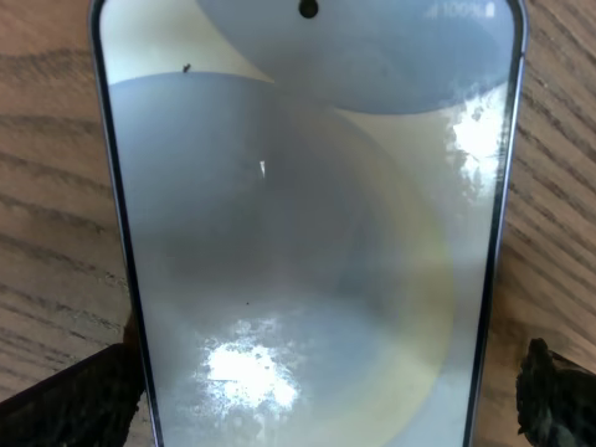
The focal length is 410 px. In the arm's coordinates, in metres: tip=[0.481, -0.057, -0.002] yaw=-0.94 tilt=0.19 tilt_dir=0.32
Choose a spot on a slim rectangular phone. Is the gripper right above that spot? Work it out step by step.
Slim rectangular phone: pixel (311, 117)
Where the gripper would land: (330, 363)
Gap right in the picture: about -0.005 m
Gap up in the picture: about 0.057 m
Picture right, in the arm's axes = (cos(yaw), sin(yaw)) = (cos(-0.94), sin(-0.94)) = (0.590, -0.808)
Picture up, in the arm's axes = (-sin(yaw), cos(yaw)) = (0.808, 0.590)
Move = gap right * picture right + gap up * picture up = -0.005 * (0.590, -0.808) + 0.057 * (0.808, 0.590) = (0.043, 0.038) m
New position = tip + move = (0.481, -0.057) + (0.043, 0.038) = (0.524, -0.019) m
Distance to move = sqrt(0.043^2 + 0.038^2) = 0.057 m
Lined up (within 0.02 m)? 0.057 >= 0.02, so no
